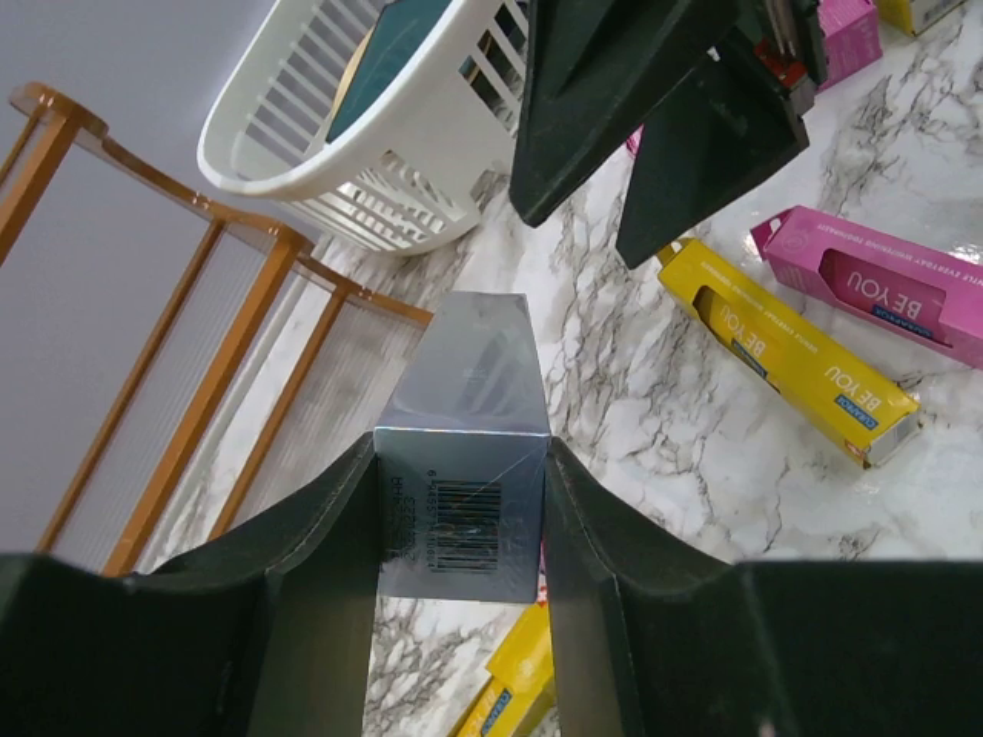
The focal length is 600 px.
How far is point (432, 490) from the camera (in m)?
0.128
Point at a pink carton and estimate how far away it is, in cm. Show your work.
Position in the image: (906, 287)
Edge pixels: (859, 316), (892, 237)
Span in pixels = sqrt((892 - 859)^2 + (316 - 237)^2) = 86 px
Physical span: about 4.4 cm
Depth = focal length * physical span / span in pixels = 600 * 4.4 / 86 = 30.7 cm
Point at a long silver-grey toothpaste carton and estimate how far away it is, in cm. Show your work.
Position in the image: (463, 430)
Edge pixels: (375, 441), (545, 450)
Span in pixels = sqrt((545 - 375)^2 + (450 - 441)^2) = 170 px
Physical span: about 3.6 cm
Depth = focal length * physical span / span in pixels = 600 * 3.6 / 170 = 12.7 cm
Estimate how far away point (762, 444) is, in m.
0.341
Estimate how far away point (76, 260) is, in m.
0.569
